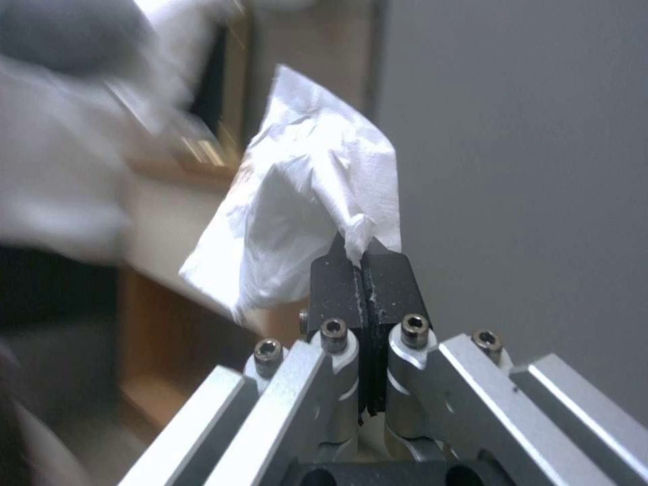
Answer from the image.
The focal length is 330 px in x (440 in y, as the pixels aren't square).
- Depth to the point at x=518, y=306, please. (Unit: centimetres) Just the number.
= 60.0
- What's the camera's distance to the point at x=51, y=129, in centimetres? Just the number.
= 54.1
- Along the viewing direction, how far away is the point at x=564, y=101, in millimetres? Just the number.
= 505
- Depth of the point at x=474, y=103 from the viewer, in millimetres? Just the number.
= 577
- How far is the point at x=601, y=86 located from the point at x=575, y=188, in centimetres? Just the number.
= 11.5
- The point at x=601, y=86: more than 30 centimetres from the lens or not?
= yes
